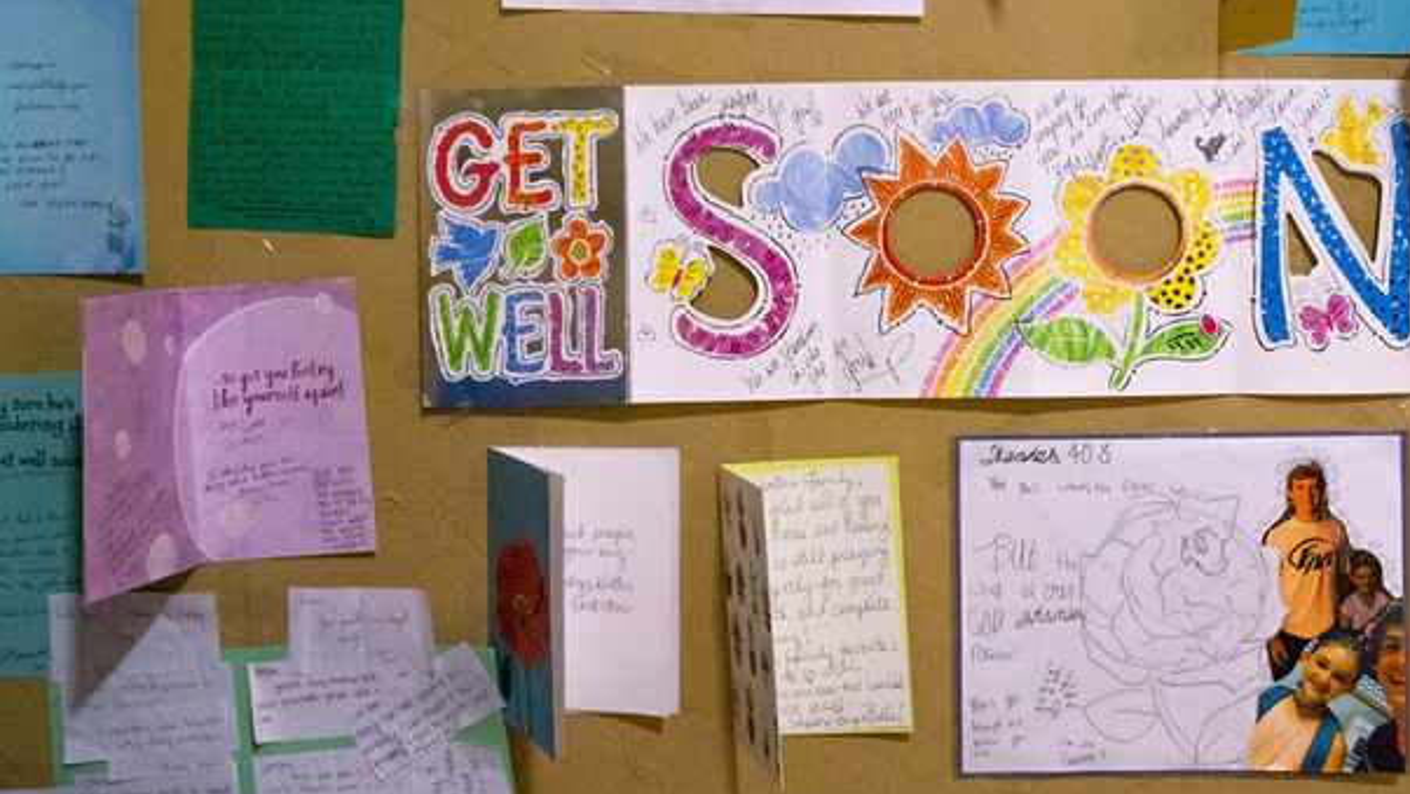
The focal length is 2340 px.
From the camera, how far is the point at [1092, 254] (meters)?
1.519 m.
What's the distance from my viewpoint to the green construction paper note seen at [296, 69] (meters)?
1.507 m.
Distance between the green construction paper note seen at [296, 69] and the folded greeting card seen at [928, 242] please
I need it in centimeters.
42.2 cm.
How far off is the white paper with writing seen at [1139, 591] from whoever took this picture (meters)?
1.528 m.
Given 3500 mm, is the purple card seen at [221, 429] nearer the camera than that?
Yes.
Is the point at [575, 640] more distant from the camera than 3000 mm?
No.
